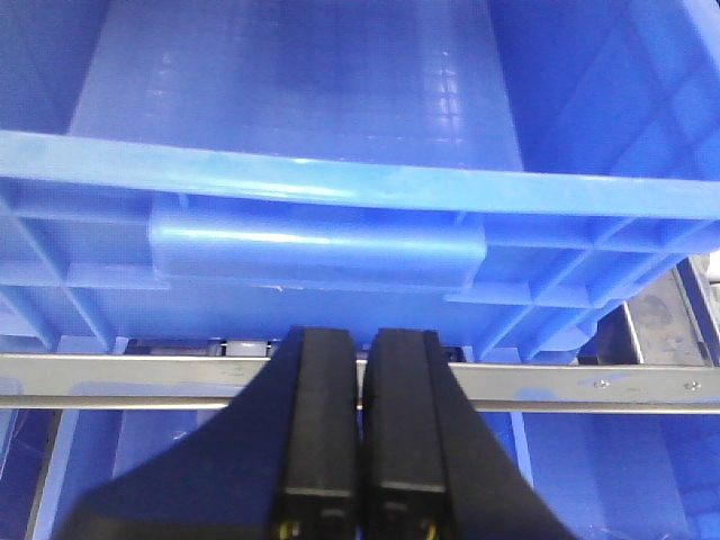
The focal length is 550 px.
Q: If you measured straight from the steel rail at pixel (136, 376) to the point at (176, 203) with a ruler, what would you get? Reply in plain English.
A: Straight-line distance, the steel rail at pixel (136, 376) to the point at (176, 203): 0.161 m.
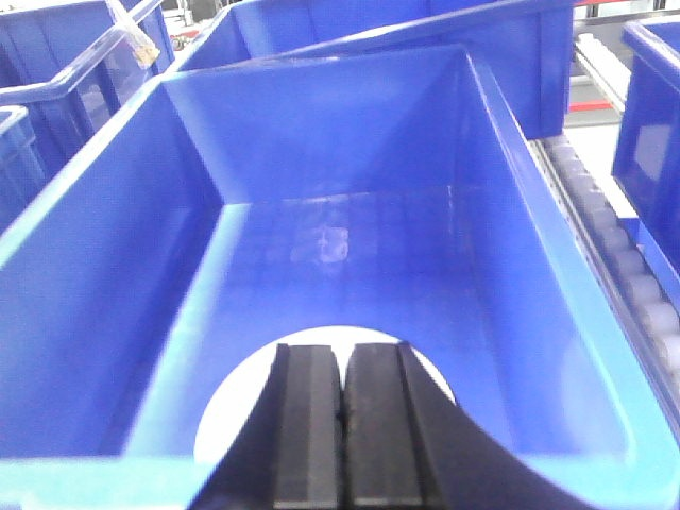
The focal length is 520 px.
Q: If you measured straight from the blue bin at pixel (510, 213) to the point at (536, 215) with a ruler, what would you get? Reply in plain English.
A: Straight-line distance, the blue bin at pixel (510, 213) to the point at (536, 215): 0.052 m.
